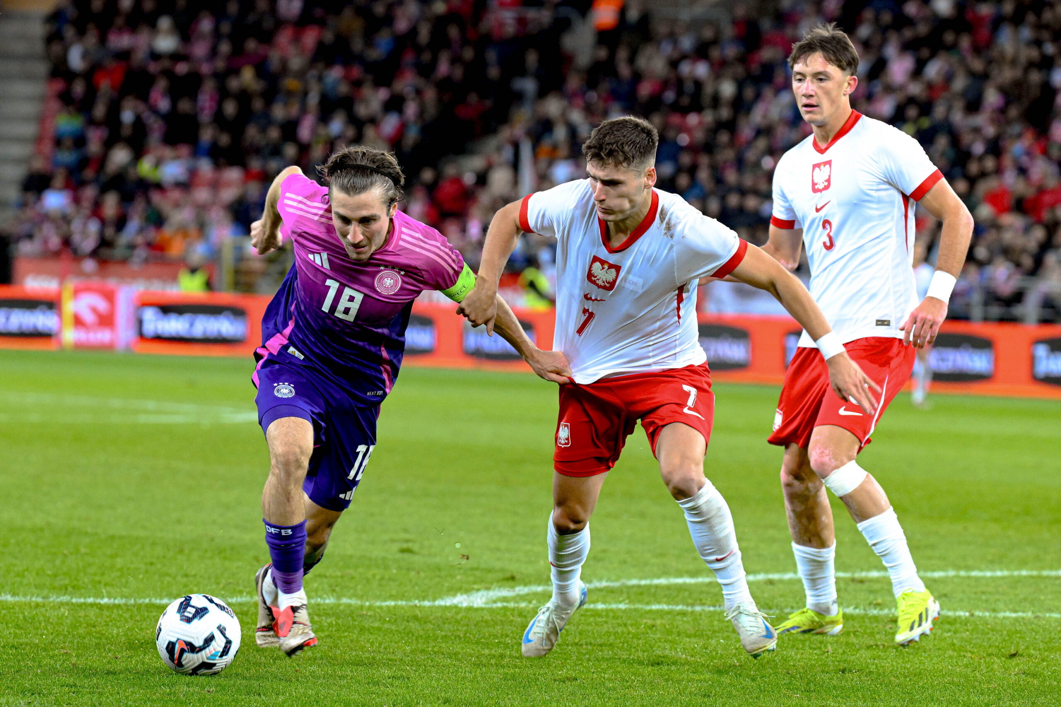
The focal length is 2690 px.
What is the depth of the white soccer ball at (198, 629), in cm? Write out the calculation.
Edges: (155, 636), (241, 636)
Physical size ≈ 30.6 cm
Size in the image = 241 − 155 = 86 px
Depth = focal length × physical size / size in the image = 2690 × 30.6 / 86 = 957.1 cm
